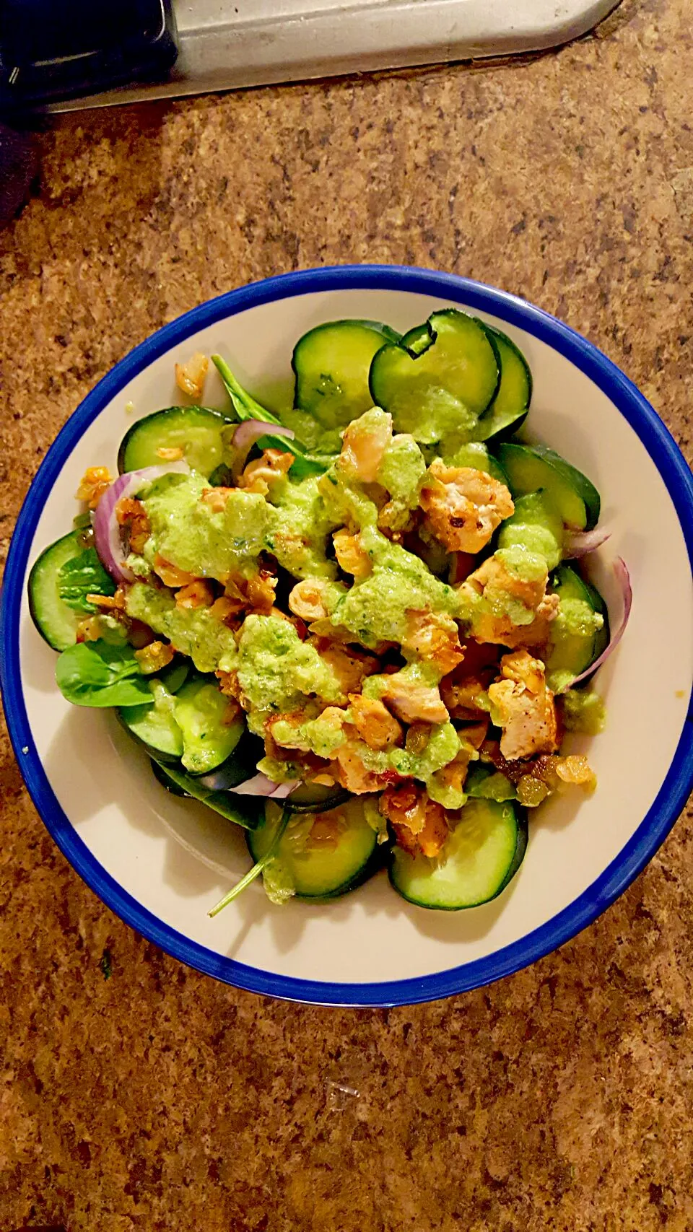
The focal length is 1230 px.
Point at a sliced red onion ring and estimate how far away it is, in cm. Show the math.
Pixel: (623, 621)
Edges: (565, 691), (626, 566)
Span in pixels = √((626 − 565)² + (691 − 566)²) = 139 px
Physical span ≈ 4.4 cm
Distance from the camera = focal length × physical span ÷ span in pixels = 1230 × 4.4 ÷ 139 = 38.9 cm
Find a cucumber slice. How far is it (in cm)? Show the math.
Pixel: (438, 377)
Edges: (393, 418), (490, 334)
Span in pixels = √((490 − 393)² + (418 − 334)²) = 128 px
Physical span ≈ 4.0 cm
Distance from the camera = focal length × physical span ÷ span in pixels = 1230 × 4.0 ÷ 128 = 38.4 cm
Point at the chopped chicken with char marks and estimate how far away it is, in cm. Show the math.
Pixel: (523, 707)
Edges: (515, 651), (529, 756)
Span in pixels = √((529 − 515)² + (756 − 651)²) = 106 px
Physical span ≈ 3.3 cm
Distance from the camera = focal length × physical span ÷ span in pixels = 1230 × 3.3 ÷ 106 = 38.3 cm
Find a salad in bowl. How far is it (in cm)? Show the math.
Pixel: (344, 609)
Edges: (196, 353), (497, 895)
Span in pixels = √((497 − 196)² + (895 − 353)²) = 620 px
Physical span ≈ 19.5 cm
Distance from the camera = focal length × physical span ÷ span in pixels = 1230 × 19.5 ÷ 620 = 38.7 cm
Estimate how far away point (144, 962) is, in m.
0.501
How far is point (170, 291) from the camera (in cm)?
50.2
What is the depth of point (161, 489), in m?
0.398
